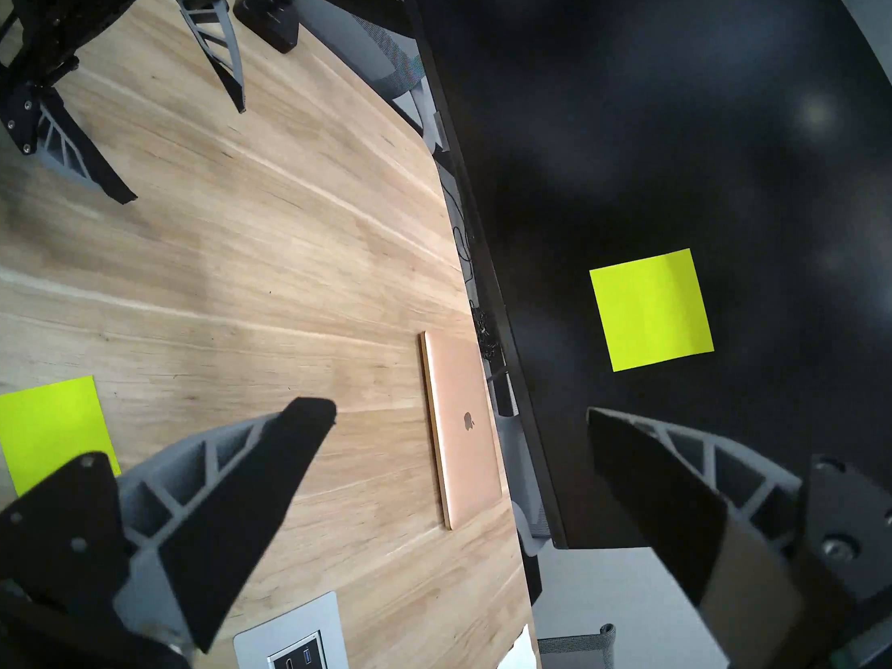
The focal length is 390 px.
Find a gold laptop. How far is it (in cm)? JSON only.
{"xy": [455, 376], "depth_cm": 67.9}
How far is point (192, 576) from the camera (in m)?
0.048
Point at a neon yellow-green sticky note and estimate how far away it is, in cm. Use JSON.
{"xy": [648, 299], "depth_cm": 28.8}
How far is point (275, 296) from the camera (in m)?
0.404
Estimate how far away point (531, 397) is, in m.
0.335
